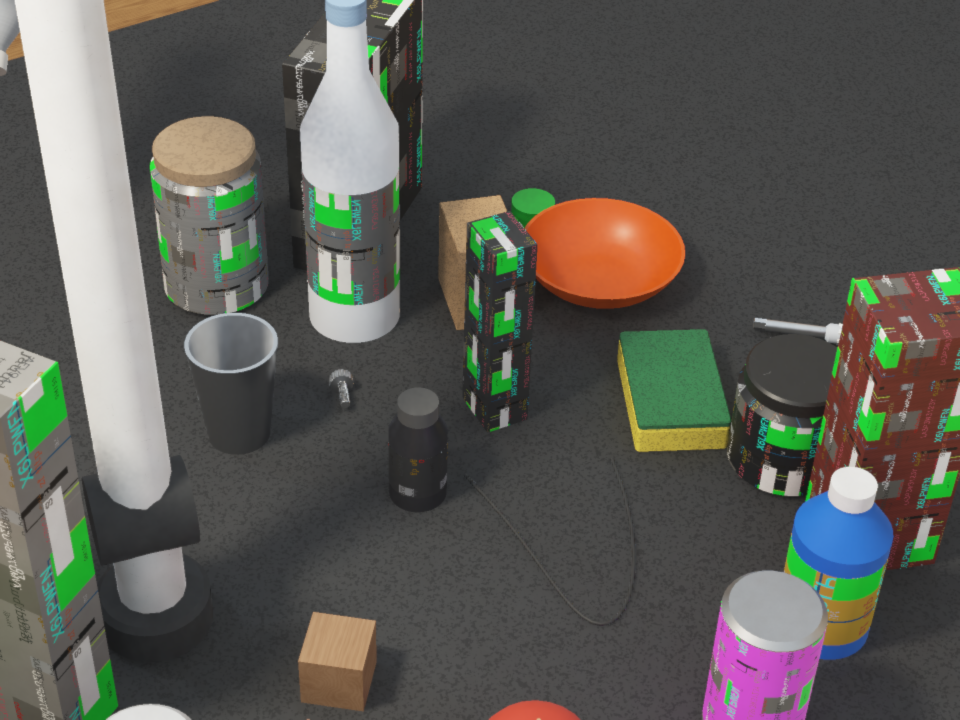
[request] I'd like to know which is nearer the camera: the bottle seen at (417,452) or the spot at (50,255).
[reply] bottle seen at (417,452)
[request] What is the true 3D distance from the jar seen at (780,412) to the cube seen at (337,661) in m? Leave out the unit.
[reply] 0.37
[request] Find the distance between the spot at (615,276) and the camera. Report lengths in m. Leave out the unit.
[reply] 1.53
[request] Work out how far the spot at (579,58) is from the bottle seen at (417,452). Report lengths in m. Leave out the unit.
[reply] 0.66
